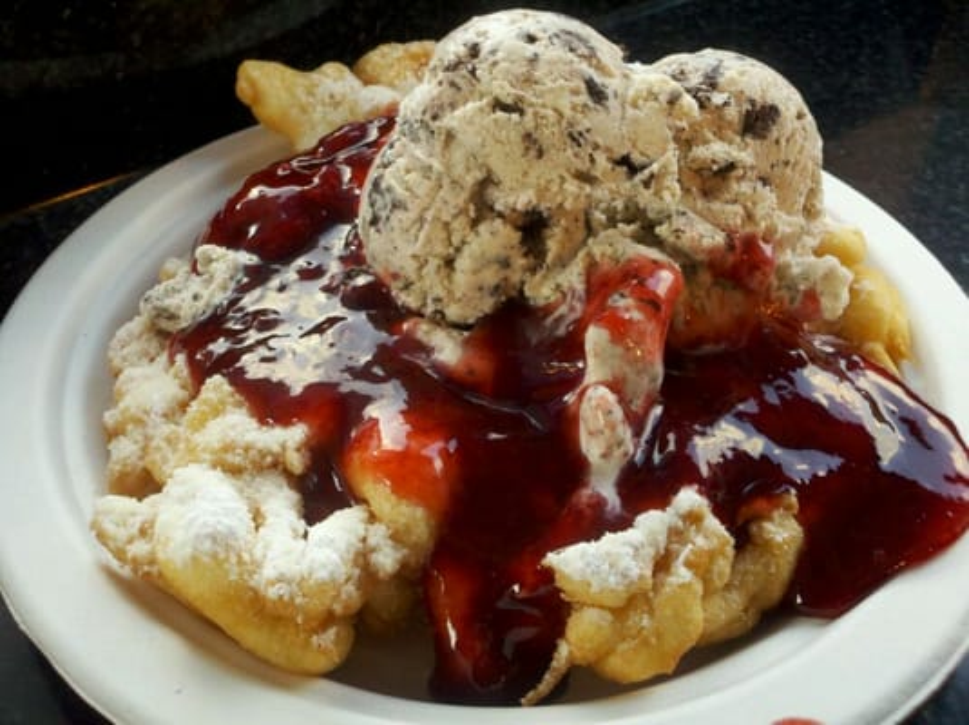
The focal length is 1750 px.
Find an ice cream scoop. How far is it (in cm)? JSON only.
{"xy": [517, 164], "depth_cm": 35.4}
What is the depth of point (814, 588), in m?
0.349
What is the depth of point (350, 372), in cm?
36.1
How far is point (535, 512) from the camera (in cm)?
34.3
